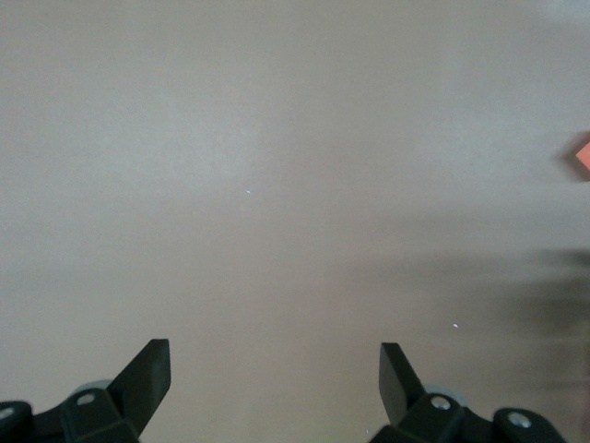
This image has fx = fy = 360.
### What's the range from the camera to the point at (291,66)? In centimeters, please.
Around 58.8 cm.

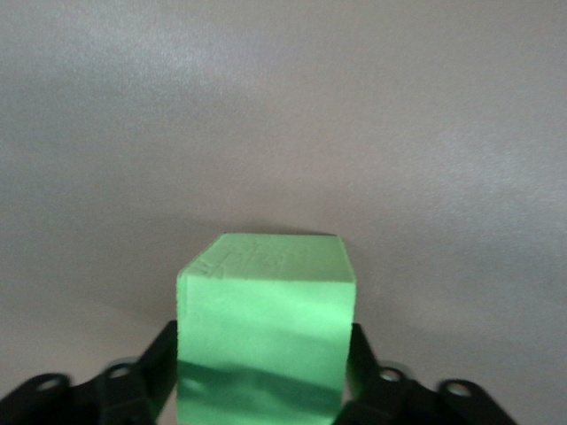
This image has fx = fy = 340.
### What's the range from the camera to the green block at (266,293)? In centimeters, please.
Around 10.2 cm.

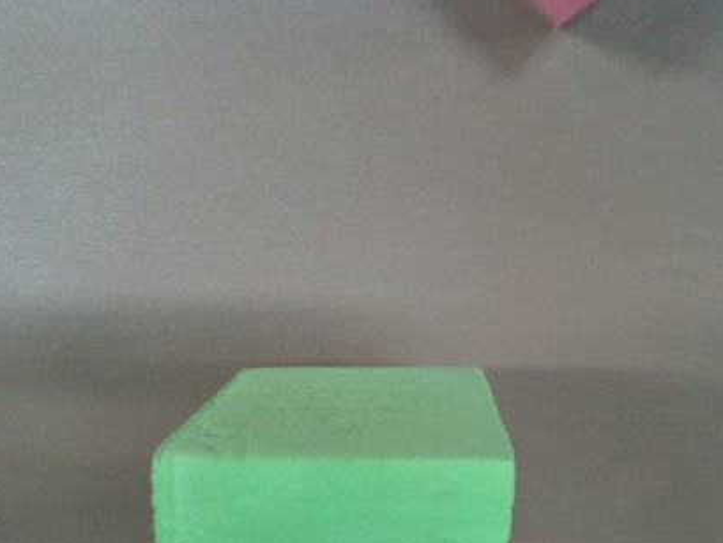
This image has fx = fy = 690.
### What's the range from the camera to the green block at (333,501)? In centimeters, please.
Around 10.1 cm.

